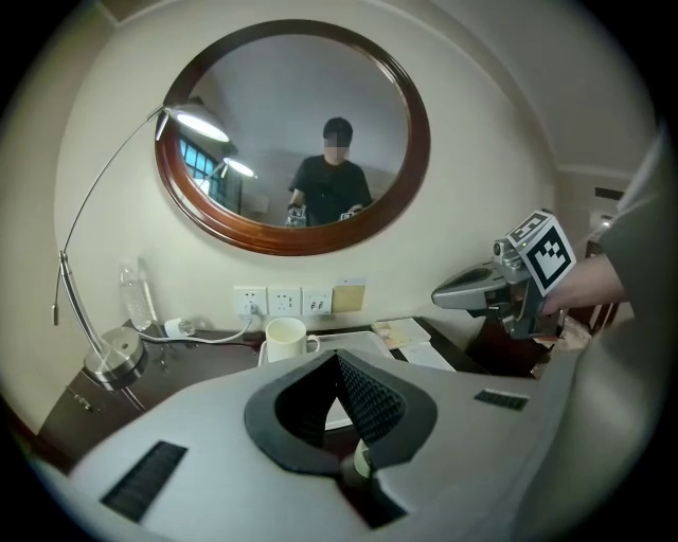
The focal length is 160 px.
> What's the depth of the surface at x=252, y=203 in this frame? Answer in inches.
~13 in
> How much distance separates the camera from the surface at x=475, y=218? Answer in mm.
~560 mm
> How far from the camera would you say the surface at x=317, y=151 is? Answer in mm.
~345 mm
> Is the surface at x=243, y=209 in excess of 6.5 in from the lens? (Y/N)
Y
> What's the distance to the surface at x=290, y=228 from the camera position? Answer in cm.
~38 cm
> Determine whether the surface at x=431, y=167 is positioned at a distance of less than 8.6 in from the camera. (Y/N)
N
